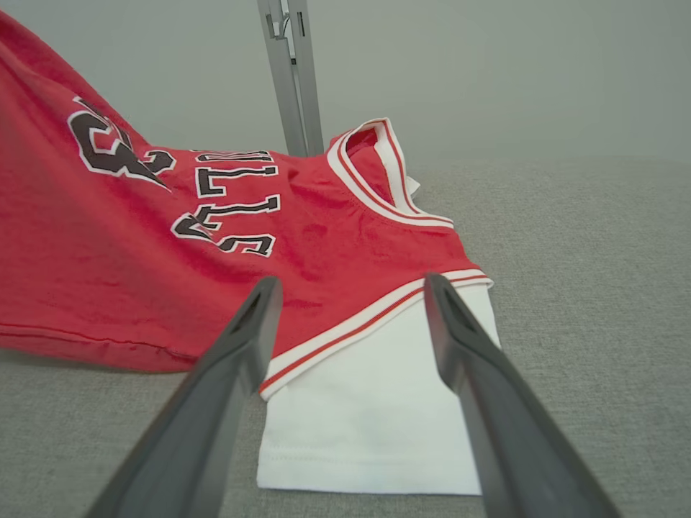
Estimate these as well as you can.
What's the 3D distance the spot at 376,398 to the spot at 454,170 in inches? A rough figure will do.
The spot at 454,170 lies at a distance from the spot at 376,398 of about 11 inches.
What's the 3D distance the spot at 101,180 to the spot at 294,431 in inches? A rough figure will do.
The spot at 294,431 lies at a distance from the spot at 101,180 of about 8 inches.
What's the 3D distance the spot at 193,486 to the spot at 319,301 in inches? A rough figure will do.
The spot at 319,301 lies at a distance from the spot at 193,486 of about 7 inches.
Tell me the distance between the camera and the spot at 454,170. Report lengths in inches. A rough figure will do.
In this image, the depth of the spot at 454,170 is roughly 16 inches.
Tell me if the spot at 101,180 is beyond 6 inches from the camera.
Yes.
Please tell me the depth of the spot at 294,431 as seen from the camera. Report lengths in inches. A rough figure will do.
From where the picture was taken, the spot at 294,431 is about 7 inches away.
